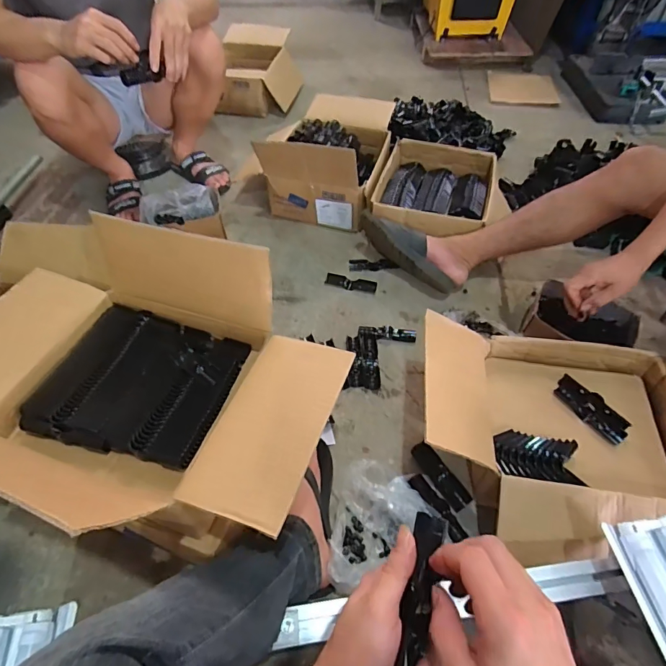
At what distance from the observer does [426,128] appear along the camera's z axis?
1.394m

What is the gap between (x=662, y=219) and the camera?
30.84 inches

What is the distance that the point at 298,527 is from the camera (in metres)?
0.630

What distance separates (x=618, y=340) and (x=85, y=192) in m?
1.538

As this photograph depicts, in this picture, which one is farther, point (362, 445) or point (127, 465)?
point (362, 445)

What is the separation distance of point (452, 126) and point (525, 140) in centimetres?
28.1

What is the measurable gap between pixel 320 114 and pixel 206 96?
360mm

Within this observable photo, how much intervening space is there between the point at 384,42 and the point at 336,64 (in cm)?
43.9

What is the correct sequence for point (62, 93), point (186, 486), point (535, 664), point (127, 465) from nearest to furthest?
point (535, 664) → point (186, 486) → point (127, 465) → point (62, 93)

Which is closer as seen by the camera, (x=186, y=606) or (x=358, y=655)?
(x=358, y=655)

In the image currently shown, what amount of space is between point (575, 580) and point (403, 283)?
0.703m

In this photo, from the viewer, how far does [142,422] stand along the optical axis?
599 millimetres

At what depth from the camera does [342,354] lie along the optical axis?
60.0 centimetres

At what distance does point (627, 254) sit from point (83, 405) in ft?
3.067

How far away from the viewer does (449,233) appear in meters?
1.048

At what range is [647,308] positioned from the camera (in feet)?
3.513

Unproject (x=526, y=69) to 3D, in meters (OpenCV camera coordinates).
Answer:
(0.911, -1.241, 2.015)

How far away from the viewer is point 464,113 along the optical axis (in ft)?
5.009

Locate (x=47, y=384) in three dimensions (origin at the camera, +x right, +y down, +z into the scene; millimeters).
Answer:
(-427, 77, 639)

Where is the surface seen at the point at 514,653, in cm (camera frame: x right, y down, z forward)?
(10.5, 18.5, 24.7)

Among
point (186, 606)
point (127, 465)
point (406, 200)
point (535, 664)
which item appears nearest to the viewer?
point (535, 664)

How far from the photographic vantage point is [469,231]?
103.2cm

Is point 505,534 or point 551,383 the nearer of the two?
point 505,534
